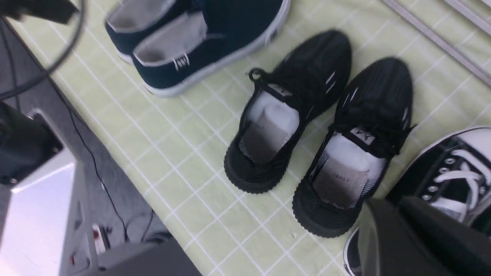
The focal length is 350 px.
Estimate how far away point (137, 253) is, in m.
0.784
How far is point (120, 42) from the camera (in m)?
0.492
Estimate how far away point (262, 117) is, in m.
0.453
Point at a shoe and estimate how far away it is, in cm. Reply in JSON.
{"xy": [297, 91], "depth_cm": 42.9}
